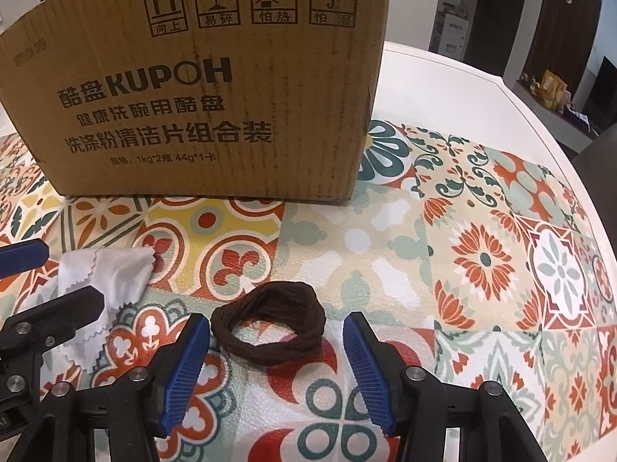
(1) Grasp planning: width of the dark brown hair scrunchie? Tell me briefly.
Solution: 49 millimeters
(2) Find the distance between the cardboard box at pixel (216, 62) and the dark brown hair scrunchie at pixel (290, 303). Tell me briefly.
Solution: Around 110 millimeters, point to point.
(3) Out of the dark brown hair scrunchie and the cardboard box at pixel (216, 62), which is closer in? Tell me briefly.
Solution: The cardboard box, by the look of it.
